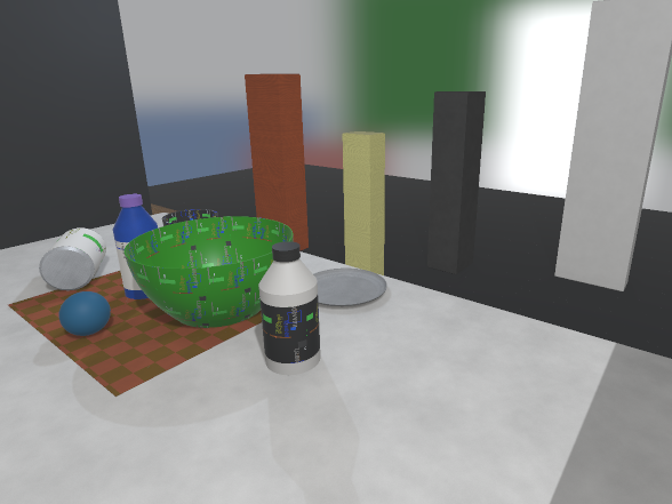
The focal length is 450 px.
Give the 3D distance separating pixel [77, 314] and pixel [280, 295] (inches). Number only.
11.1
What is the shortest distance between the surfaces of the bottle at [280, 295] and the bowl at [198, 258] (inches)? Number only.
1.7
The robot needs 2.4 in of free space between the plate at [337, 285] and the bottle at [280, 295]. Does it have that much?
yes
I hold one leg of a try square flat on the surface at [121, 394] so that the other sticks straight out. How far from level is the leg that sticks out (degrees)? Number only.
89
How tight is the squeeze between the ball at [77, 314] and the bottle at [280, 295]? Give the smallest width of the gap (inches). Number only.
8.8
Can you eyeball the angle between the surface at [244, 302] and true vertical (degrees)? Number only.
29
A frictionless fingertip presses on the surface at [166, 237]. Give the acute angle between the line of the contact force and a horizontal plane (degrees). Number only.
8
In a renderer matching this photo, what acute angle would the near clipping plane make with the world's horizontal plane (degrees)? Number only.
70
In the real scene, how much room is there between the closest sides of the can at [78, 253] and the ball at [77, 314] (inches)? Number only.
5.0
